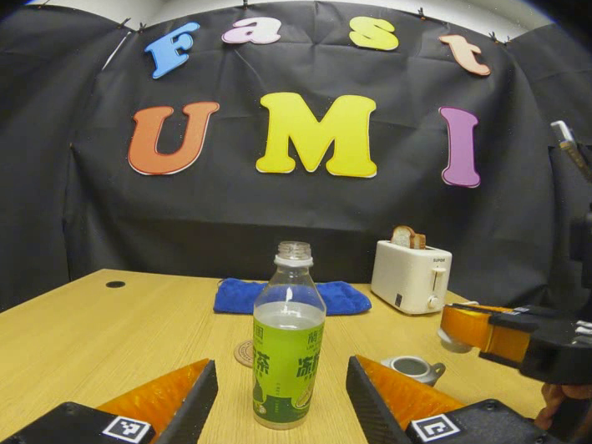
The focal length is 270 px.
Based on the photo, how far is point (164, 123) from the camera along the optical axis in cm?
70.4

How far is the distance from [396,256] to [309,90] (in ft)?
1.898

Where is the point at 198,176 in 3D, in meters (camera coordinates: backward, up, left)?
(-0.693, 0.148, 0.265)

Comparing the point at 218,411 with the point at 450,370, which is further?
the point at 450,370

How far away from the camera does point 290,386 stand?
0.164 metres

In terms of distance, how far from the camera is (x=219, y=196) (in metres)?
0.691

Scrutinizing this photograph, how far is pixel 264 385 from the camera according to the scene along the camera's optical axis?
0.554ft

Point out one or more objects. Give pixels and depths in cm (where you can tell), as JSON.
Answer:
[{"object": "tabletop", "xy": [97, 340], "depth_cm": 27.4}, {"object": "teapot", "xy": [412, 368], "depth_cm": 20.4}, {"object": "bottle", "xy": [287, 350], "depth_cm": 16.2}, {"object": "lid", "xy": [447, 340]}]

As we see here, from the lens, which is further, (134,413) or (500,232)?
(500,232)

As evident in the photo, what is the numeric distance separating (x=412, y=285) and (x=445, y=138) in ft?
1.818

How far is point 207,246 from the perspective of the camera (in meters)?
0.690

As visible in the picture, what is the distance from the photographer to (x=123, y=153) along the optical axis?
689 millimetres

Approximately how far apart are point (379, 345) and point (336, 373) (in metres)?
0.116

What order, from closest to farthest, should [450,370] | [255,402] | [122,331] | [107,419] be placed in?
[107,419] → [255,402] → [450,370] → [122,331]

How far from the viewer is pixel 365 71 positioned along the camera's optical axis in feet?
2.360

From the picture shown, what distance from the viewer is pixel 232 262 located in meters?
0.698

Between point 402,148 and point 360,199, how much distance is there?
22.5cm

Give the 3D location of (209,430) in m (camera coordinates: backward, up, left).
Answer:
(-0.161, -0.211, 0.077)
